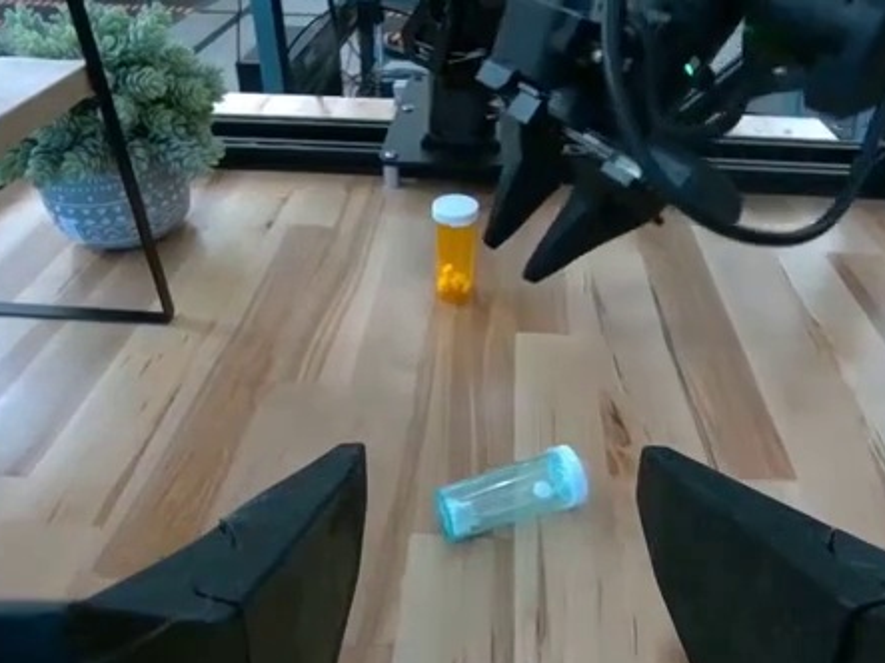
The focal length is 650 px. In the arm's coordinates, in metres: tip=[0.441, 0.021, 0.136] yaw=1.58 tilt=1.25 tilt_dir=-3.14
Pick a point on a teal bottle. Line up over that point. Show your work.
Teal bottle: at (510, 494)
Spot straight below the gripper: below the picture
Error right in the picture ~ 0.013 m
Error up in the picture ~ 0.108 m
Picture right, in the arm's axes = (cos(yaw), sin(yaw)) = (cos(1.58), sin(1.58)) = (-0.009, 1.000)
Picture up, in the arm's axes = (-sin(yaw), cos(yaw)) = (-1.000, -0.009)
Move = error right * picture right + error up * picture up = 0.013 * (-0.009, 1.000) + 0.108 * (-1.000, -0.009) = (-0.108, 0.012) m
New position = tip + move = (0.441, 0.021) + (-0.108, 0.012) = (0.333, 0.033) m
Distance to move = sqrt((-0.108)**2 + 0.012**2) = 0.109 m
Lined up before moving (within 0.02 m)? 0.109 >= 0.02, so no
